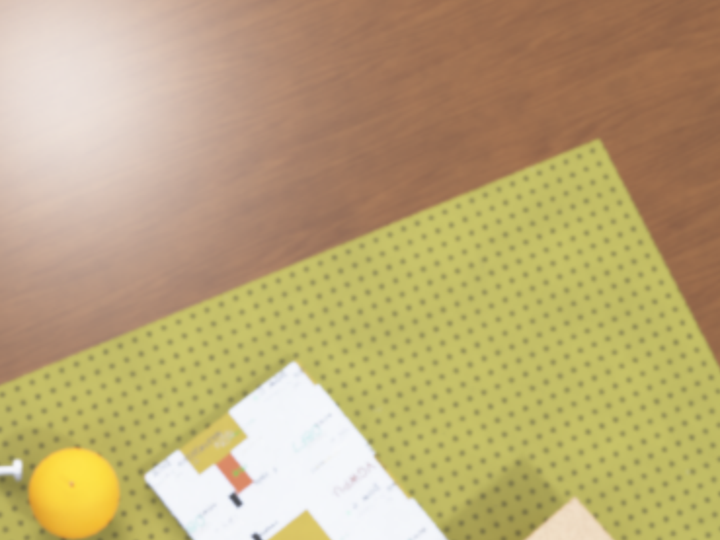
Is the point at (200, 537) less than 0.61 metres away from where the picture was taken? Return a boolean.
False
Could you estimate how far the book @ (311, 531) is from the camera? No need to be exact.
1.4 metres.
Tell me the distance from the viewpoint to the point at (280, 449). No need to be exact.
1.4 metres.
5 metres: is the point at (192, 279) farther than that from the camera? Return a boolean.
False
How far would I have to move to get from the point at (338, 515) to the point at (94, 523) in a straight line? No need to be exact.
0.2 metres.
